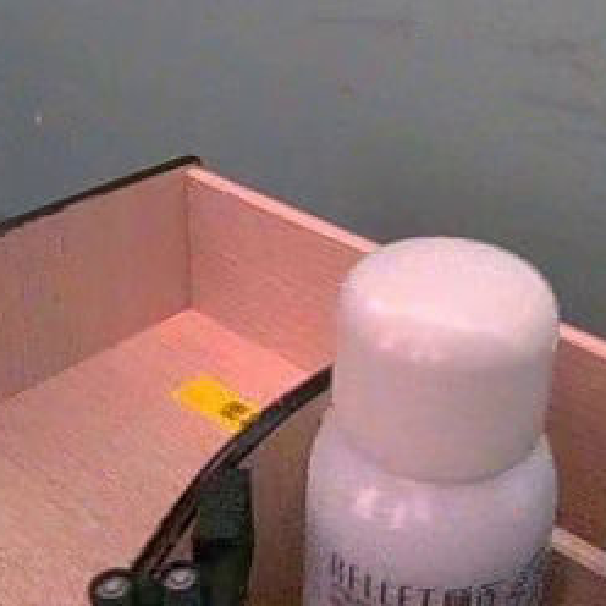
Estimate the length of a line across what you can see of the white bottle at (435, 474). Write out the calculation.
Physical size ≈ 4.2 cm
Edges: (307, 472), (556, 476)
Size in pixels = √((556 - 307)² + (476 - 472)²) = 249 px
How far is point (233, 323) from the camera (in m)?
0.33
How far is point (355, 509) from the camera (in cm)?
15.3
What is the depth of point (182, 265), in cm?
32.9
